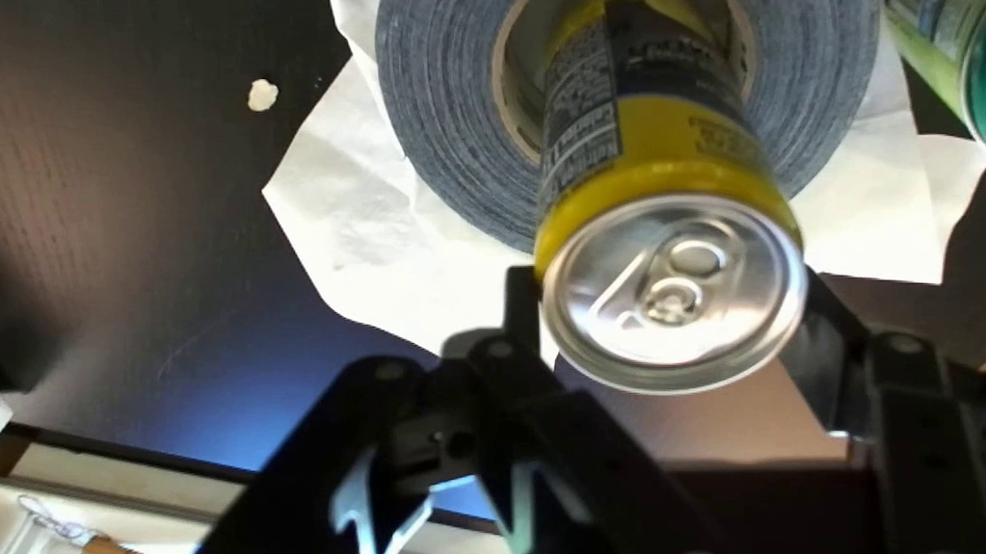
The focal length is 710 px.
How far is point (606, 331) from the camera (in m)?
0.149
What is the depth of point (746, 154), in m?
0.139
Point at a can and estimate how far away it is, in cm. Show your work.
Pixel: (682, 140)
Endpoints: (539, 204), (775, 182)
Apparent size = √((775 - 539)² + (204 - 182)²) = 237 px
Real size ≈ 4.8 cm
Distance from the camera = focal length × real size / apparent size = 710 × 4.8 / 237 = 14.4 cm
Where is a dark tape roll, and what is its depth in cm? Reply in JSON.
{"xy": [451, 64], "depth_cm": 22.4}
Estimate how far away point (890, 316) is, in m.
0.342
